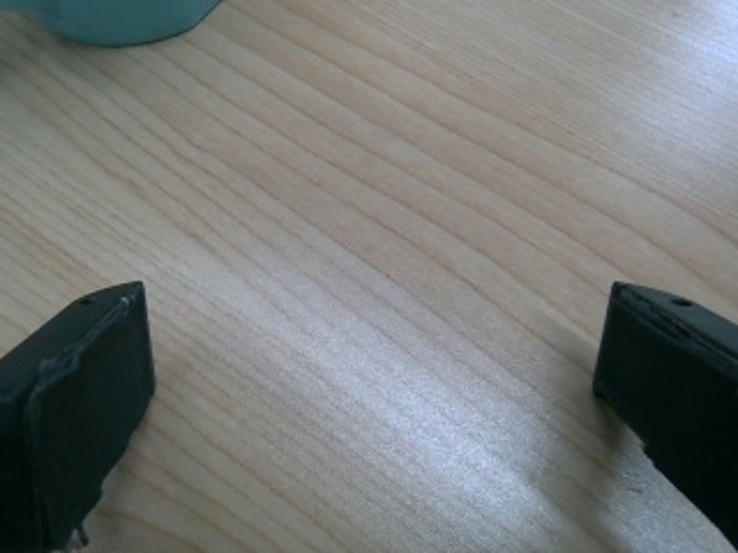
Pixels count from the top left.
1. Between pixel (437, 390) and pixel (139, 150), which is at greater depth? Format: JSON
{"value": "pixel (139, 150)"}
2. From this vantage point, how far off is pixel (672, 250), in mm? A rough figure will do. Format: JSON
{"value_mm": 120}
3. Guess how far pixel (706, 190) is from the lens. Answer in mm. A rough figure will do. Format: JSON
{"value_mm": 129}
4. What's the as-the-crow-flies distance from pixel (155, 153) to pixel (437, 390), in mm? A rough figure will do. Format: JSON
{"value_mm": 90}
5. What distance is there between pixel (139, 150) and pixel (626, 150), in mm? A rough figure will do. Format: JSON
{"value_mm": 125}
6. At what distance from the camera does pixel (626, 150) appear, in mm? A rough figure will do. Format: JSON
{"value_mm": 133}
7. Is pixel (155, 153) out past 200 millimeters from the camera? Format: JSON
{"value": false}
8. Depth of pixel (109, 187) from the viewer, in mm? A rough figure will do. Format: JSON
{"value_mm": 118}
